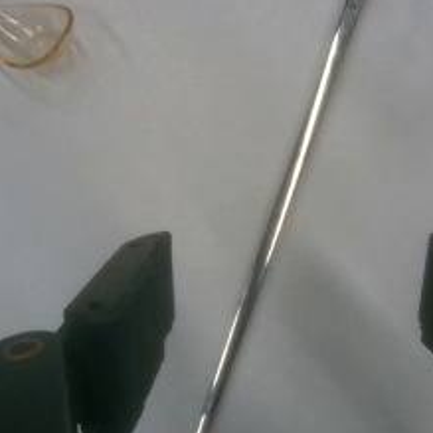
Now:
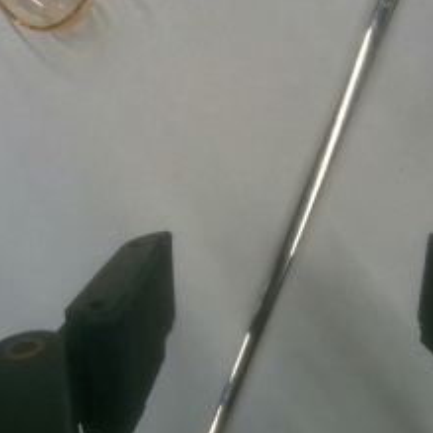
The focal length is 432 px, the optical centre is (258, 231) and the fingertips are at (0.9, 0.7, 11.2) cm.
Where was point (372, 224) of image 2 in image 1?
[347, 226]
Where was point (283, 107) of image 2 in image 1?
[254, 126]
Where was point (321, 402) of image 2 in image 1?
[302, 404]
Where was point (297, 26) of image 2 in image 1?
[263, 54]
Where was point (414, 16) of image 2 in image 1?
[373, 38]
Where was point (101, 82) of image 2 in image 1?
[82, 112]
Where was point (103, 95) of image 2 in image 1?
[84, 125]
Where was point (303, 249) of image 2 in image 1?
[280, 253]
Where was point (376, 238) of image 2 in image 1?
[352, 239]
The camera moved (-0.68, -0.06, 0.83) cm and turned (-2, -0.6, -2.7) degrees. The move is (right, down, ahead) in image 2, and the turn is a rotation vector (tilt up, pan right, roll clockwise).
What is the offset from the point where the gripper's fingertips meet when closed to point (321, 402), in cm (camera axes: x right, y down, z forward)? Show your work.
Same point in image 1: (302, 404)
Lens distortion: small
Corrected for the turn = (302, 404) rotated by (2, 0.6, 2.7) degrees = (298, 389)
Shift in x = 298 - 321 = -23 px
Pixels from centre = 298 - 258 = 40 px
Depth = (focal length * move right - pixels from centre * move ahead) / shift = (432 * (-0.68) - 40 * 0.83) / (-23) = (-293.76 - 33.2) / (-23) = -326.96 / (-23) = 14.2 cm
Right of the camera = (x - centre x) * depth / focal length = (321 - 258) * 14.2 / 432 = 2.1 cm
Down from the camera = (y - centre y) * depth / focal length = (402 - 231) * 14.2 / 432 = 5.6 cm
From the fingertips = (right, down, depth) - fingertips = (2.1, 5.6, 14.2) - (0.9, 0.7, 11.2) = (1.2, 4.9, 3.0) cm
Would the fingertips close on that exact spot? no
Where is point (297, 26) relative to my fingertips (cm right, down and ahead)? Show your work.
Same point in image 1: (263, 54)
Lens distortion: small
Corrected for the turn = (263, 54) rotated by (2, 0.6, 2.7) degrees = (276, 37)
Shift in x = 276 - 297 = -21 px
Pixels from centre = 276 - 258 = 18 px
Depth = (focal length * move right - pixels from centre * move ahead) / shift = (432 * (-0.68) - 18 * 0.83) / (-21) = (-293.76 - 14.94) / (-21) = -308.7 / (-21) = 14.7 cm
Right of the camera = (x - centre x) * depth / focal length = (297 - 258) * 14.7 / 432 = 1.3 cm
Down from the camera = (y - centre y) * depth / focal length = (26 - 231) * 14.7 / 432 = -7.0 cm
From the fingertips = (right, down, depth) - fingertips = (1.3, -7.0, 14.7) - (0.9, 0.7, 11.2) = (0.4, -7.7, 3.5) cm
Would the fingertips close on that exact spot? no
